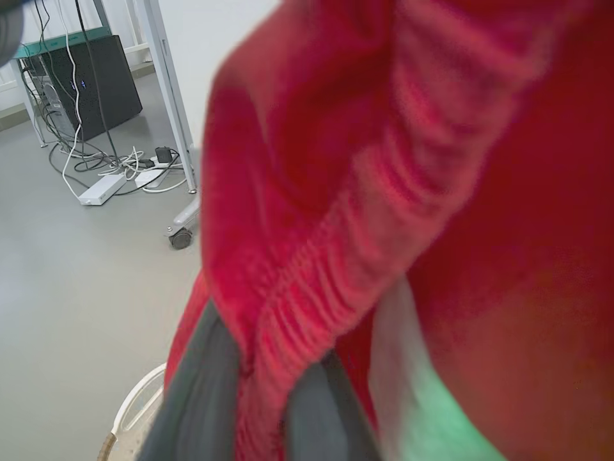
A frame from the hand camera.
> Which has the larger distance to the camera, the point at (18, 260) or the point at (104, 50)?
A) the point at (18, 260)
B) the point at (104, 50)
B)
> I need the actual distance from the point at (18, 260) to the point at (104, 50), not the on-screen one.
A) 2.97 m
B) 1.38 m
B)
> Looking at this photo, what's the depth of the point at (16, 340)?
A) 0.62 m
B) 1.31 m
A)
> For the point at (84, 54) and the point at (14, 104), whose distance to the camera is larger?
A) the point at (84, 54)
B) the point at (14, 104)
B)
